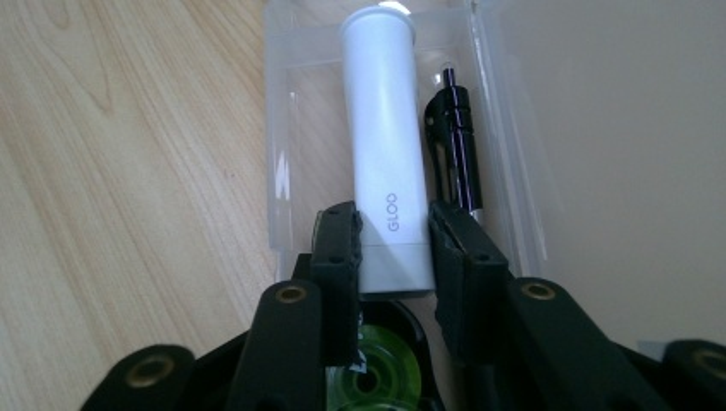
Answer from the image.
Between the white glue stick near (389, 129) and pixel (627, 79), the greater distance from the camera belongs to pixel (627, 79).
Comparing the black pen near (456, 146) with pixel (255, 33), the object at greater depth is pixel (255, 33).
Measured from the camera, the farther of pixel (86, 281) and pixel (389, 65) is pixel (86, 281).
